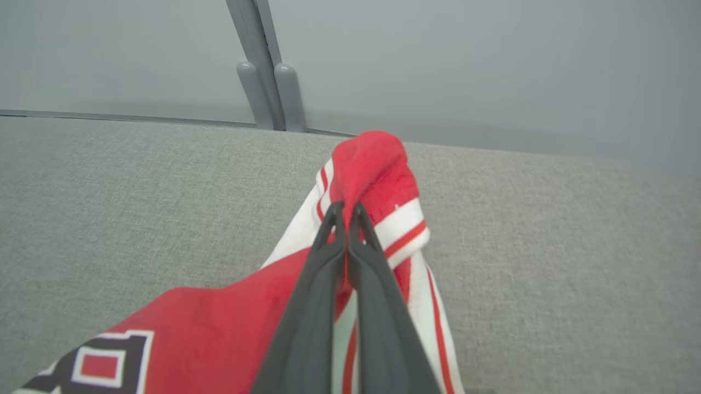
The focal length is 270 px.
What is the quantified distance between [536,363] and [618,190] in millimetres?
173

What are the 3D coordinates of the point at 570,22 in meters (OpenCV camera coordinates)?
(0.299, -0.234, 0.347)

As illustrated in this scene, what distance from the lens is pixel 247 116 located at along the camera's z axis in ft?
1.990

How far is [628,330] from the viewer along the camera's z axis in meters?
0.152

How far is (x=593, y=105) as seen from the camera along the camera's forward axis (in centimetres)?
44.5

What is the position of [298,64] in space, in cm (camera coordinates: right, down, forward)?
(-9.0, -23.3, 47.5)

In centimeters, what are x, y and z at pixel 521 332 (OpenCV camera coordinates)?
(9.9, 8.0, 15.1)

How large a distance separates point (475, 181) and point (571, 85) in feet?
1.217

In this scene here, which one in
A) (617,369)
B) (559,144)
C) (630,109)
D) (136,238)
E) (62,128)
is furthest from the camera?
(559,144)

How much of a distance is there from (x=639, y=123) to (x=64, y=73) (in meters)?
1.149

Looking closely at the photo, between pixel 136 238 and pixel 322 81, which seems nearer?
pixel 136 238

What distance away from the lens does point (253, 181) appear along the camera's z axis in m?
0.211

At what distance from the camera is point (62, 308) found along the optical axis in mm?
153

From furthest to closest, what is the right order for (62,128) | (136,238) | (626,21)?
1. (626,21)
2. (62,128)
3. (136,238)

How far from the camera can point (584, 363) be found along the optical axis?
0.143 metres

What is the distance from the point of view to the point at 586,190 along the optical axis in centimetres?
21.5

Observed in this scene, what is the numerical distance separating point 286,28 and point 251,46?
0.265 ft

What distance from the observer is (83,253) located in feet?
0.565

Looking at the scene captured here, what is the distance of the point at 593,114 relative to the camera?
0.459 m

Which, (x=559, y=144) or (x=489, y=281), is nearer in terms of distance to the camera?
(x=489, y=281)

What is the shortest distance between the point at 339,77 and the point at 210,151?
0.326 m

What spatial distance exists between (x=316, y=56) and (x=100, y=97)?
54.0 centimetres
